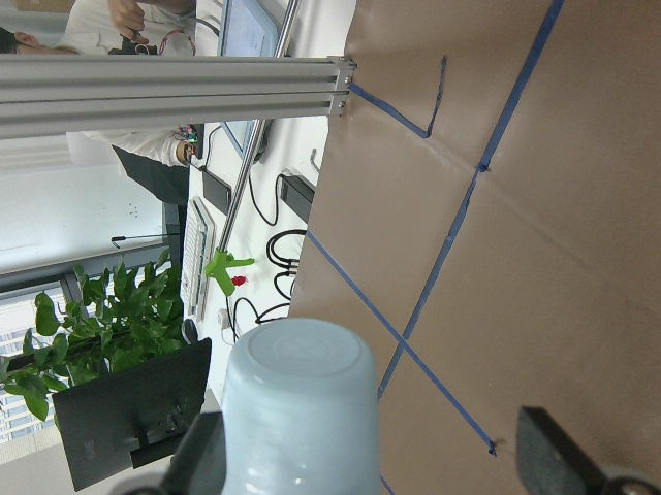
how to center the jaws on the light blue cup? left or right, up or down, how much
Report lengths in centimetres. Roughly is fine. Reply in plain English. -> Jog 2 centimeters left and 1 centimeter up.
